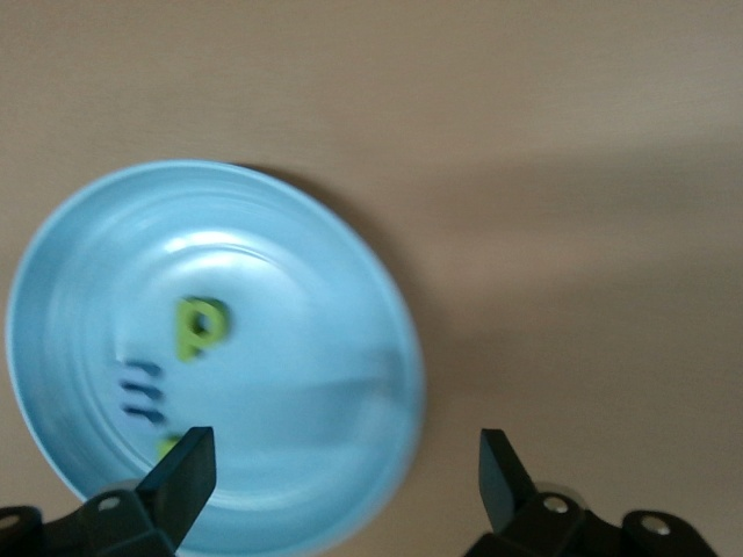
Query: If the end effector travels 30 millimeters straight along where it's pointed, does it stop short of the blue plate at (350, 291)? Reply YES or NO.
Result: YES
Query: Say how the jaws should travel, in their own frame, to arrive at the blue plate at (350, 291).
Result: left by 1 millimeter; up by 54 millimeters; forward by 50 millimeters
